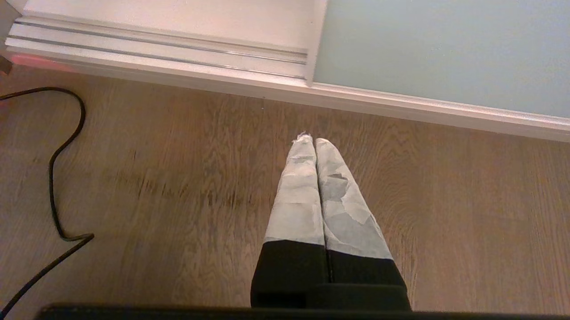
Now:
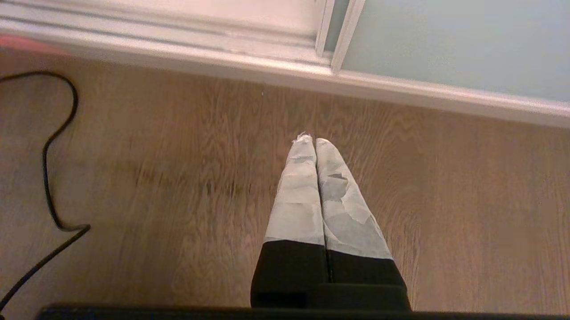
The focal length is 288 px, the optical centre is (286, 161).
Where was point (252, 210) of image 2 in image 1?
[252, 220]
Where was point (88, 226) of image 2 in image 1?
[91, 235]
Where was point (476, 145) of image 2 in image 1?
[469, 157]
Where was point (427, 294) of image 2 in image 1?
[425, 303]
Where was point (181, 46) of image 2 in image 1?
[186, 63]
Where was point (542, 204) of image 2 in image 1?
[536, 214]
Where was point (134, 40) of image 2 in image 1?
[141, 58]
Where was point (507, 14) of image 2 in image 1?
[489, 33]
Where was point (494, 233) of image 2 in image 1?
[489, 243]
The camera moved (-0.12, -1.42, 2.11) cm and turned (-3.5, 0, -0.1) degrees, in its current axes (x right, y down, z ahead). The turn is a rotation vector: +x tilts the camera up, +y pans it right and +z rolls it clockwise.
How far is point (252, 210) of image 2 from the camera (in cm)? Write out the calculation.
In image 1: (252, 220)
Lens distortion: small
Without the rotation = (252, 220) rotated by (3.5, 0, 0.1) degrees = (252, 202)
Parallax in y = 202 − 210 = -8 px, too small to triangulate
Depth ≈ 64.1 cm
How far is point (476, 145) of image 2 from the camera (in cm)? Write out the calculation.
In image 1: (469, 157)
Lens distortion: small
Without the rotation = (469, 157) rotated by (3.5, 0, 0.1) degrees = (470, 140)
Parallax in x = 470 − 476 = -6 px, too small to triangulate
Depth ≈ 68.7 cm
